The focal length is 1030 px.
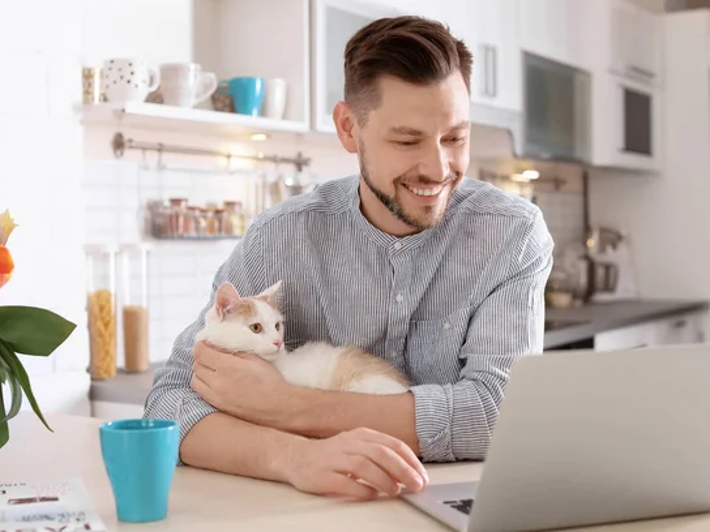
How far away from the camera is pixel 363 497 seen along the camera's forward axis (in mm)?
1173

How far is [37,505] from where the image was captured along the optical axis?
114 centimetres

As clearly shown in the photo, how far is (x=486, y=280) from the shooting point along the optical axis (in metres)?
1.64

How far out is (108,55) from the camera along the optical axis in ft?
8.73

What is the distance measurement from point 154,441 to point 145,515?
9cm

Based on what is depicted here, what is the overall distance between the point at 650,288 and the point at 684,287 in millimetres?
169

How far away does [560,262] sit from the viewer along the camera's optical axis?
15.4 feet

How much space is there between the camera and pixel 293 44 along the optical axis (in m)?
2.91

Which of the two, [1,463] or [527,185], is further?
[527,185]

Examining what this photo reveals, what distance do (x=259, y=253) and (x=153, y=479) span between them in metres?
0.69

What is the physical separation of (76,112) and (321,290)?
100cm

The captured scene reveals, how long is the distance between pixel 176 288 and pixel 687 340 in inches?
103

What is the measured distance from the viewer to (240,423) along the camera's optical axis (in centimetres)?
140

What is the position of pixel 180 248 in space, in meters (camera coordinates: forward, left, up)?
(2.93, 0.50, 0.05)

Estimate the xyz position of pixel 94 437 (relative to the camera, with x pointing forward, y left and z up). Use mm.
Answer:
(1573, 396, -261)

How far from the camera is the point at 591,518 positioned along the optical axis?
42.4 inches

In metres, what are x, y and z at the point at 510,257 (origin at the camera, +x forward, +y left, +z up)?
(1.64, -0.25, 0.01)

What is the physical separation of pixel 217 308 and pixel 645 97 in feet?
11.9

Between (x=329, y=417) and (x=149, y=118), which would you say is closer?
(x=329, y=417)

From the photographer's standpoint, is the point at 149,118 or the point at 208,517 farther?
the point at 149,118

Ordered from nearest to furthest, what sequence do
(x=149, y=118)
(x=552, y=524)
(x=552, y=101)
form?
(x=552, y=524) → (x=149, y=118) → (x=552, y=101)

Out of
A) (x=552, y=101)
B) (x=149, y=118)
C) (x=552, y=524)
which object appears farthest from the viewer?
(x=552, y=101)

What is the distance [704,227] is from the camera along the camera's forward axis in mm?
4703
